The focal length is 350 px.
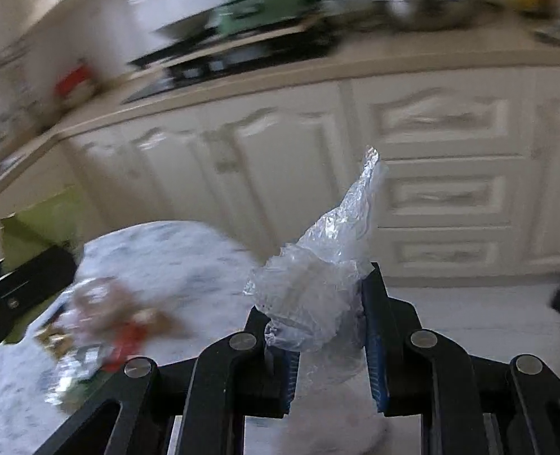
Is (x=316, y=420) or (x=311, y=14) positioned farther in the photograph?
(x=311, y=14)

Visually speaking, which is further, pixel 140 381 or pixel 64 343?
pixel 64 343

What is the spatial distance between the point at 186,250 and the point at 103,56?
5.571 feet

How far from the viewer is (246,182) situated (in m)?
1.030

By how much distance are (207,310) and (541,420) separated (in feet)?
1.212

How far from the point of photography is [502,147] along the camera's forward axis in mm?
665

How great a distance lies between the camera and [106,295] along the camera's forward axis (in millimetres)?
392

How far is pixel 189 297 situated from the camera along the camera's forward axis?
0.412 m

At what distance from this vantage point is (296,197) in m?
1.000

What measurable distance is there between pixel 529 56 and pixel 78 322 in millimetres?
893

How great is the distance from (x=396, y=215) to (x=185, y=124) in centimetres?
65.6

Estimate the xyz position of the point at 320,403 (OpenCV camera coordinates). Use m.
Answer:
(0.031, 0.156, 0.280)

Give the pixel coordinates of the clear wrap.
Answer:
[323, 282]

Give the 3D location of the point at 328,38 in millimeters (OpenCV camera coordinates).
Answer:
(127, -542, 890)

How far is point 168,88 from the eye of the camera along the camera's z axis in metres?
1.012

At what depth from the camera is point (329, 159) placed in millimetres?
866

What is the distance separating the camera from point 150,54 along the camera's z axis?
97.5 cm

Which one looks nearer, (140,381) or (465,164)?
(140,381)
